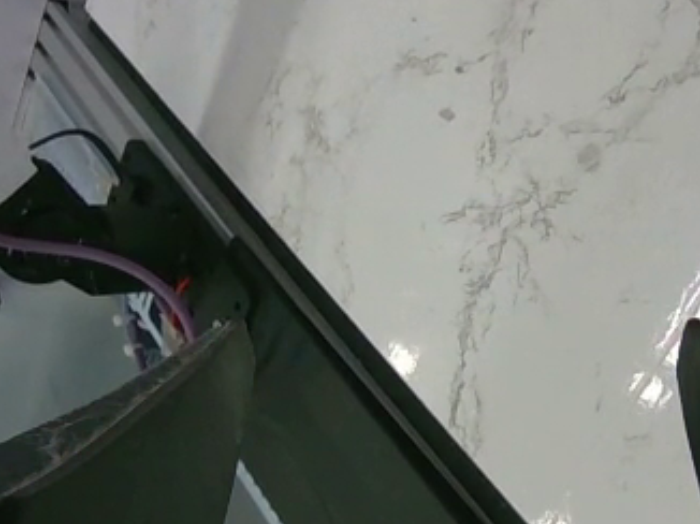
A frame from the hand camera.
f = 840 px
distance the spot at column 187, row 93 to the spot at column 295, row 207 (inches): 6.0
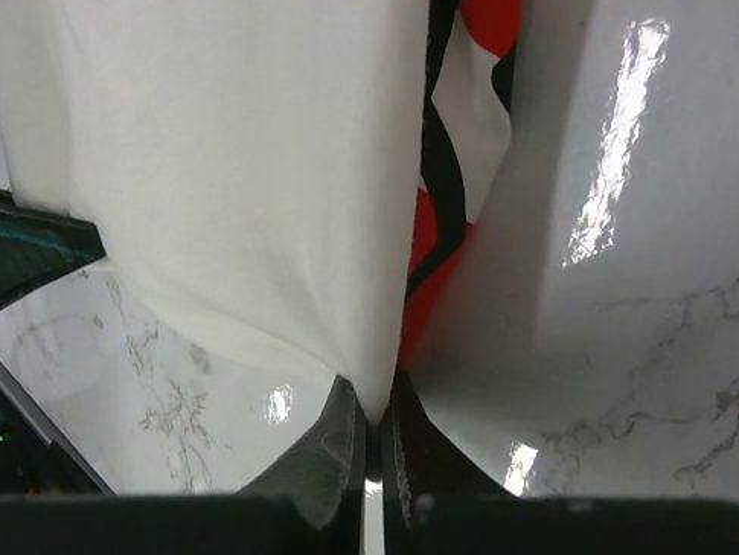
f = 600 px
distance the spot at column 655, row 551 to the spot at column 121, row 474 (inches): 14.4
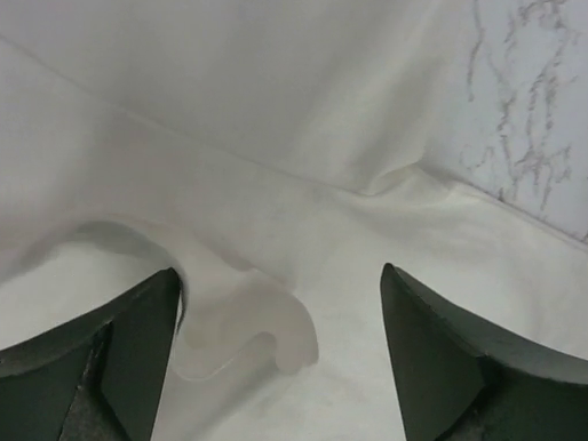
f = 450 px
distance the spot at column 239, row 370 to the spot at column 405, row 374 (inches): 4.2
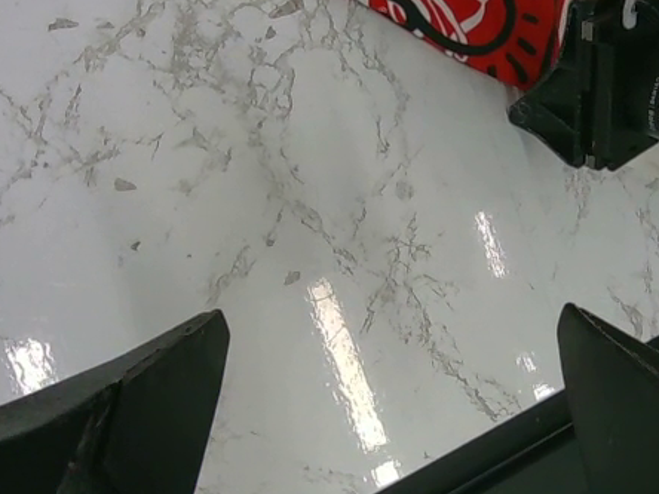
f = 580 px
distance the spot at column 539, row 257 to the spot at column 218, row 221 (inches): 8.7
